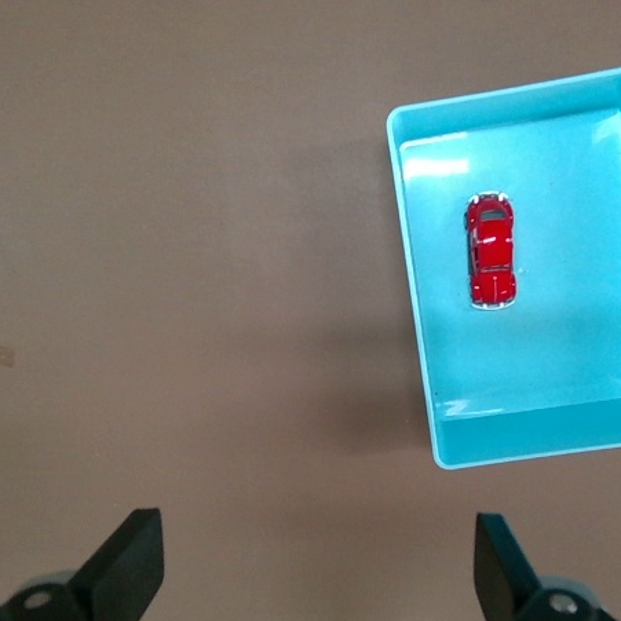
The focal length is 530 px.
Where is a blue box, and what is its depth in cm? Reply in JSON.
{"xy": [590, 365], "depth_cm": 55.8}
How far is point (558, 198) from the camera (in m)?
0.533
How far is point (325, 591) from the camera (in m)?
0.623
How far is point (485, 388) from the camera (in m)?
0.570
